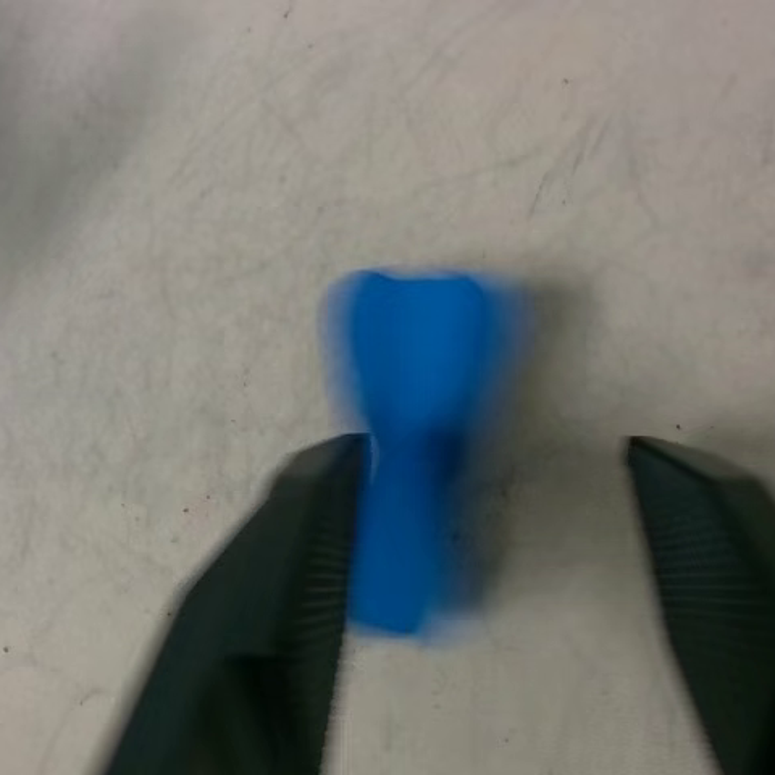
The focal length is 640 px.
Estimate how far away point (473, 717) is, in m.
0.119
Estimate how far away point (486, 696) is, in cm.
11.9
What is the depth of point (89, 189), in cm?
18.5
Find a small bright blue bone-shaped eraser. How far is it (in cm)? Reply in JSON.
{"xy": [425, 339], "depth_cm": 11.7}
